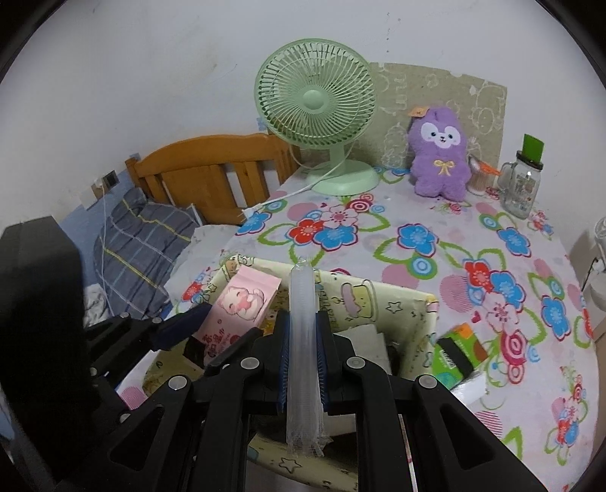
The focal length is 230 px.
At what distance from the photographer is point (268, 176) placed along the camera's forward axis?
723mm

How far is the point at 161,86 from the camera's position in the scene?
57.5 cm

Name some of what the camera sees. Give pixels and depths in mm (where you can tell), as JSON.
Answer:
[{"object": "yellow cartoon box", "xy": [412, 302], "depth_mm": 170}, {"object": "green lid", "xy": [533, 148]}, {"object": "thin clear plastic sleeve", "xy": [302, 322]}, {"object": "flowery tablecloth", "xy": [436, 242], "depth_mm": 335}]

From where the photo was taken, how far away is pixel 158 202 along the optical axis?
40.04 inches

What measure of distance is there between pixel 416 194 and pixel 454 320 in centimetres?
30.7

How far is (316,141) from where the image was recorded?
1.276 ft

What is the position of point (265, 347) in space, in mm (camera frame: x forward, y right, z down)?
(95, -15, 38)

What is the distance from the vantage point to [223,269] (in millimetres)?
217

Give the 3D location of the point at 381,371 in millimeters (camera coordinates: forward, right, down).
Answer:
(73, 29, 40)

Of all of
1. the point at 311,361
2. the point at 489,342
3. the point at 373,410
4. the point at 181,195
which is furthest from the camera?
the point at 181,195

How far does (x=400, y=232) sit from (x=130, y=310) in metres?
0.83

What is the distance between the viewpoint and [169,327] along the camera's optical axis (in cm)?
13.2

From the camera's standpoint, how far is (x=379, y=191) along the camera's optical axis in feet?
1.54

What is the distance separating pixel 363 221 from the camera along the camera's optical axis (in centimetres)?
40.1

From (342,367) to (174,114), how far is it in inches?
37.76

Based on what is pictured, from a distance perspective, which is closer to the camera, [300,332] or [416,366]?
[300,332]

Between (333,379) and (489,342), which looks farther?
(489,342)

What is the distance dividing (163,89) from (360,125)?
774mm
